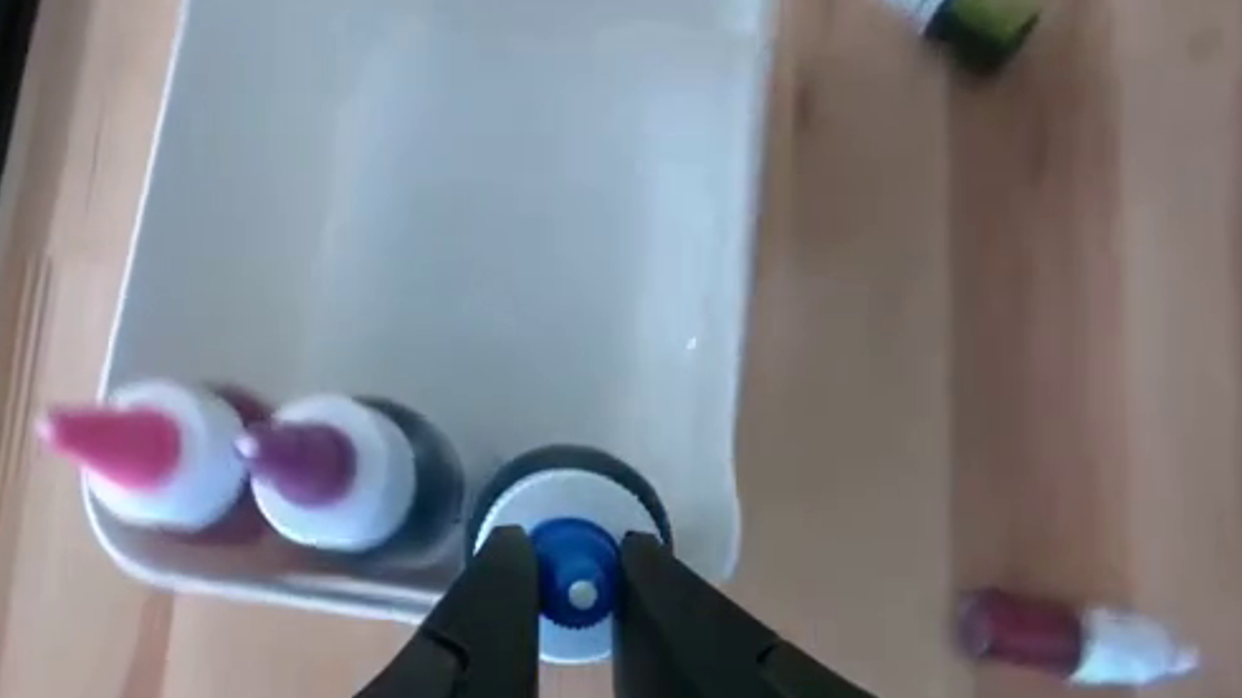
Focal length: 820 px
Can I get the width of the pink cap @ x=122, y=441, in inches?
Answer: 0.5 in
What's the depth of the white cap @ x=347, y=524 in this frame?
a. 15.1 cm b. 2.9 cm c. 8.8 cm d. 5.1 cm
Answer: a.
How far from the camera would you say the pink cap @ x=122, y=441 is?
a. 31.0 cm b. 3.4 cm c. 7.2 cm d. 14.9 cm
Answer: d.
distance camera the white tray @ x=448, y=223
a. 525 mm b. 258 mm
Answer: b.
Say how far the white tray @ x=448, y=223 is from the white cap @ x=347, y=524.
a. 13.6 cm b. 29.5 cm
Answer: a.
